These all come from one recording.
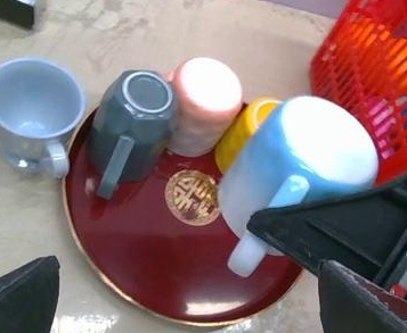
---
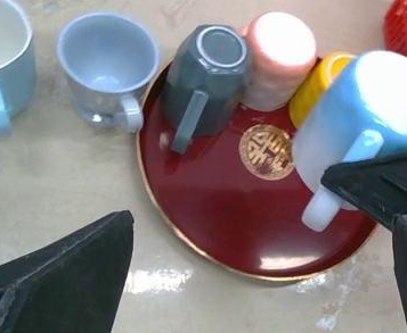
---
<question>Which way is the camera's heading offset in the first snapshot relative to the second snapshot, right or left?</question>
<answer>right</answer>
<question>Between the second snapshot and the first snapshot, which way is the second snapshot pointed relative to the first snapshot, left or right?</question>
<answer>left</answer>
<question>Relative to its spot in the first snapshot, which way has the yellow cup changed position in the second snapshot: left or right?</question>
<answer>right</answer>
